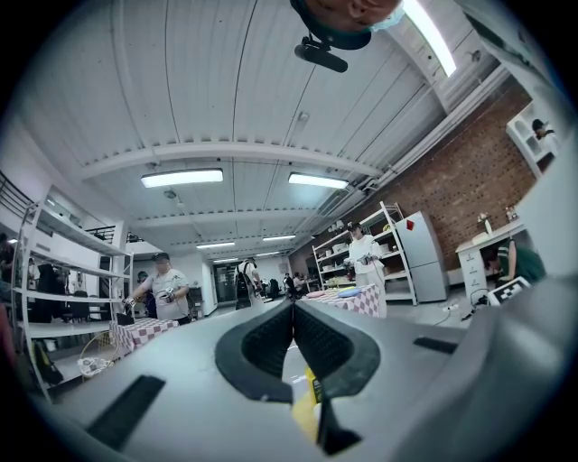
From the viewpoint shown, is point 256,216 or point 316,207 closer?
point 256,216

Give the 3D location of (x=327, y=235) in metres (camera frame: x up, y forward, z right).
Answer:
(-0.092, 4.906, 1.309)

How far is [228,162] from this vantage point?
1964 millimetres

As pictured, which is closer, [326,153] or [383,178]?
[326,153]

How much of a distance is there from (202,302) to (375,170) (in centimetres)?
709.0

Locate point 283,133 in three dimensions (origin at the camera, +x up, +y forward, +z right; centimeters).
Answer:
(142.6, 168.8, -12.4)

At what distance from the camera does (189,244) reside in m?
4.366

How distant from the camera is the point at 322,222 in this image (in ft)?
16.299

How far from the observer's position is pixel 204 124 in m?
1.254

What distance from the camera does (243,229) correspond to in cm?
447.7

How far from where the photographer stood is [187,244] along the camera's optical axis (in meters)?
4.346

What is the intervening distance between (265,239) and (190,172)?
354.3 cm

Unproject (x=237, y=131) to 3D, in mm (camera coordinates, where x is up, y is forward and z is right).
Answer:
(1358, 1499, -731)

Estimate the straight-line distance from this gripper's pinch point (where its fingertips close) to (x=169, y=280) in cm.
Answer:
210.2

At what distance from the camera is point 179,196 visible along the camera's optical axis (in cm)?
228.0

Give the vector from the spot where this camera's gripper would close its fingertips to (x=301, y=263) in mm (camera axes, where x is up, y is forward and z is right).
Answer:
(-1248, 5589, 393)

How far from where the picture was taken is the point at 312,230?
215.72 inches

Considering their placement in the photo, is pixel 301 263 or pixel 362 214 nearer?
pixel 362 214

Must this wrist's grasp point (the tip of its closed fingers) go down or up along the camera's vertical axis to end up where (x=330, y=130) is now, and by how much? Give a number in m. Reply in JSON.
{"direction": "up", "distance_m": 1.620}

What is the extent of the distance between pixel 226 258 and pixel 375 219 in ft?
17.085

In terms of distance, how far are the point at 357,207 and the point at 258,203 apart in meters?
2.836

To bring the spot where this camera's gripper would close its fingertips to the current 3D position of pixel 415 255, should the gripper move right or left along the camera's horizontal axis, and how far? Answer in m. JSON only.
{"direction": "right", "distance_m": 2.215}

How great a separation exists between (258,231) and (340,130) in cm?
403.3

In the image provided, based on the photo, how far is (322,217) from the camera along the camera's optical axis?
172.89 inches

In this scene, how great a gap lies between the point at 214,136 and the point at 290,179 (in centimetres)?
128.7

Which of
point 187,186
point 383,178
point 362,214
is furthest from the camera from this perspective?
point 362,214

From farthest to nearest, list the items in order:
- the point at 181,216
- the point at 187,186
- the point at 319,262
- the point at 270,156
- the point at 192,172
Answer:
1. the point at 319,262
2. the point at 181,216
3. the point at 187,186
4. the point at 270,156
5. the point at 192,172
